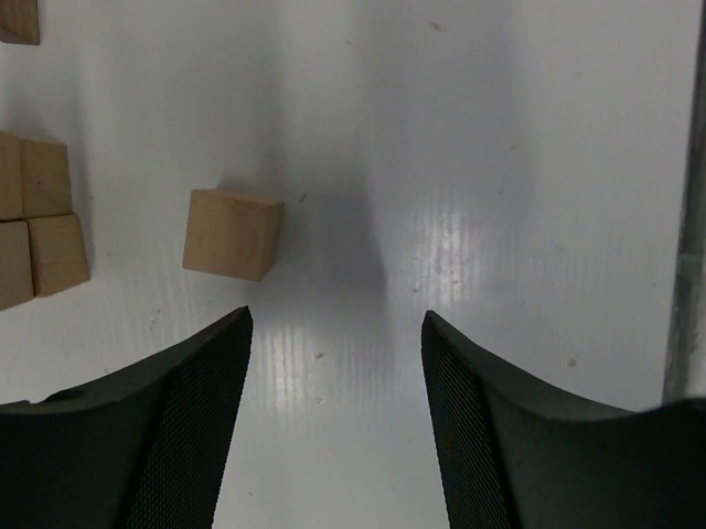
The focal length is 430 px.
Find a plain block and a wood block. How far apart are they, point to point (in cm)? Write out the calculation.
Plain block: at (18, 24), depth ≈ 16.2 cm
Wood block: at (232, 226), depth ≈ 15.7 cm
Gap across the image ≈ 11.3 cm
Depth gap = 16.2 - 15.7 = 0.5 cm
Total distance = sqrt(gap across the image^2 + depth gap^2) = sqrt(11.3^2 + 0.5^2) = 11.3 cm
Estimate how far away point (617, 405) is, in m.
0.207
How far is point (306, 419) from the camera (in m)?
0.205
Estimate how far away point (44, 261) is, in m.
0.163
